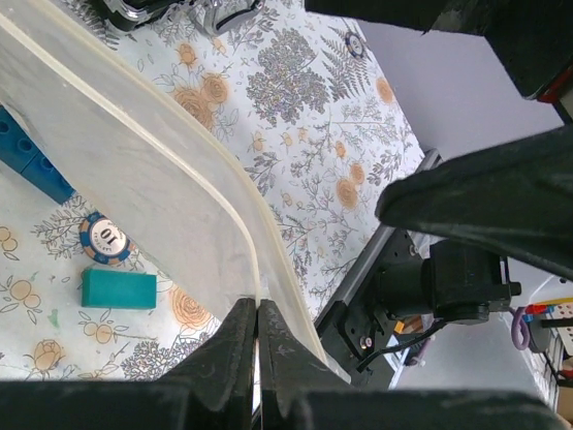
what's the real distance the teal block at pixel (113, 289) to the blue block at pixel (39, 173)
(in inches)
approximately 3.5in
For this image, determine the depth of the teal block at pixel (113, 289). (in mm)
approximately 302mm
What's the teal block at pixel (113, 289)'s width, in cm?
approximately 2.4cm
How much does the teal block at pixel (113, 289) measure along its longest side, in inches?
approximately 1.9in
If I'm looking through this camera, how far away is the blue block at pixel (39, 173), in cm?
approximately 28.1cm
